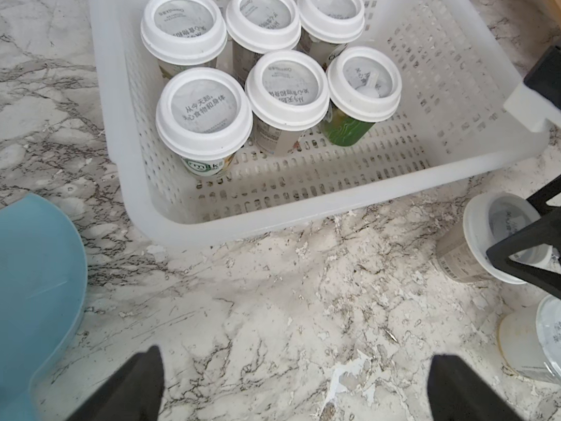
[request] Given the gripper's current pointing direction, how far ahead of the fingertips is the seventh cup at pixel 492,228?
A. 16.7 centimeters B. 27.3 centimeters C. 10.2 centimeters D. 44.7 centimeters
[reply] A.
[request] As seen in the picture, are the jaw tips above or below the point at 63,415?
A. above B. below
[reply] A.
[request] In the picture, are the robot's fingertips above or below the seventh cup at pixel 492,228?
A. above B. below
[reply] B.
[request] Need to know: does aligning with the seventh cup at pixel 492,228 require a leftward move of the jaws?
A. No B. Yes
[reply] A.
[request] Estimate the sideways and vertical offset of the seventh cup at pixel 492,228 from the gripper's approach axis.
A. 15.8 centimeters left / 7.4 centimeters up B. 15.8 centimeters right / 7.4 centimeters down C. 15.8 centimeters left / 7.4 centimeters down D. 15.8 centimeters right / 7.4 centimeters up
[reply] B.
